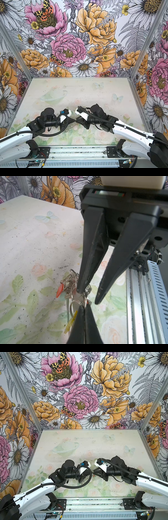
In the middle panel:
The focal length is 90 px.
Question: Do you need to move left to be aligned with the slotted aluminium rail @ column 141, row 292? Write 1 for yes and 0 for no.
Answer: 0

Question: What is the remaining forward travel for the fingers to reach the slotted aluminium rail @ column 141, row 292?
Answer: about 15.9 cm

